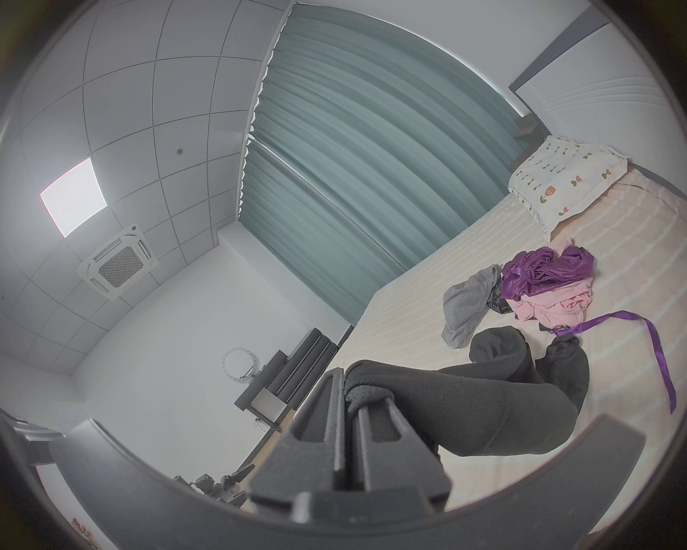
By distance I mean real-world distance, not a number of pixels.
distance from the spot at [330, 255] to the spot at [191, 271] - 2.49 meters.
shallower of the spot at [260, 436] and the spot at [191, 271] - The spot at [260, 436].
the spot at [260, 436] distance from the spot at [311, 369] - 1.34 meters.
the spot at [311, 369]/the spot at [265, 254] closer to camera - The spot at [311, 369].
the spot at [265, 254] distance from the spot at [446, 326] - 3.08 meters.
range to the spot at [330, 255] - 2.44 meters.
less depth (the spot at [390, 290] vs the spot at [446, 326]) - The spot at [446, 326].
